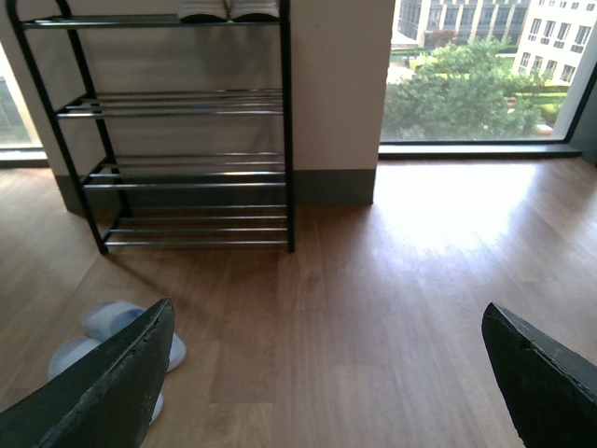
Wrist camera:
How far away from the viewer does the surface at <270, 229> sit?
39.1 inches
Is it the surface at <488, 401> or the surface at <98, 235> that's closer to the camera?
the surface at <488, 401>
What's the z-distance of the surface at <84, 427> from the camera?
2.5 inches
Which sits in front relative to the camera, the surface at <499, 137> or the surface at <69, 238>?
the surface at <69, 238>
